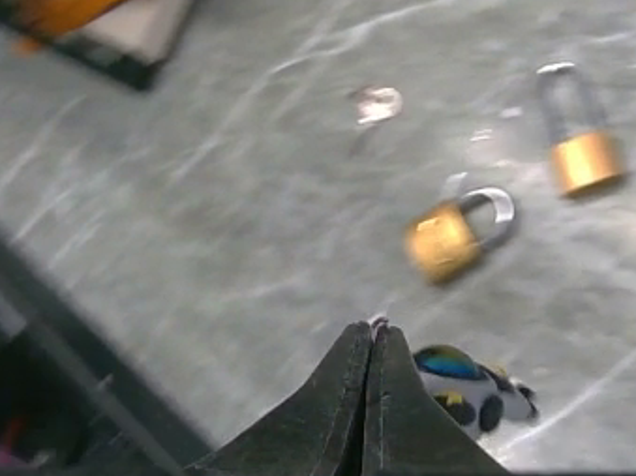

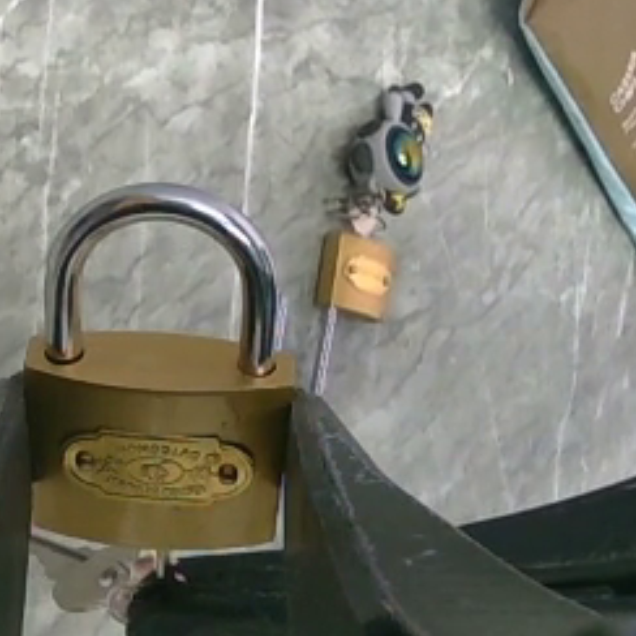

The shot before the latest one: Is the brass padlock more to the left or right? right
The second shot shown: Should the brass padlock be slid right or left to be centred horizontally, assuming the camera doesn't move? right
